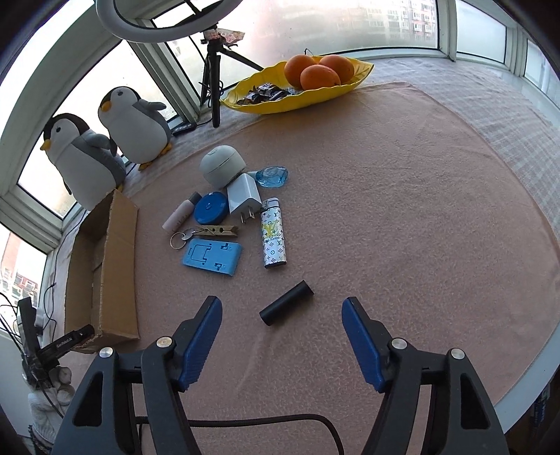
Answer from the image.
Which side of the frame, right or left, is free of the pink tube?
right
From the camera's angle, does the pink tube head right if it's pushed away from the black cylinder at [286, 302]?
no
